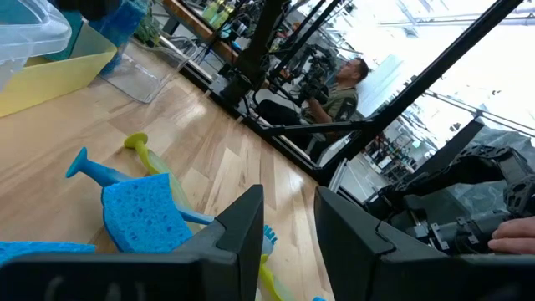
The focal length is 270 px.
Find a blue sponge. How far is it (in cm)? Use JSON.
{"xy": [147, 229], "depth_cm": 23.7}
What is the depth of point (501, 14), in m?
0.612
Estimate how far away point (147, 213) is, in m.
0.243
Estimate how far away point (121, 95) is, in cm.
39.1
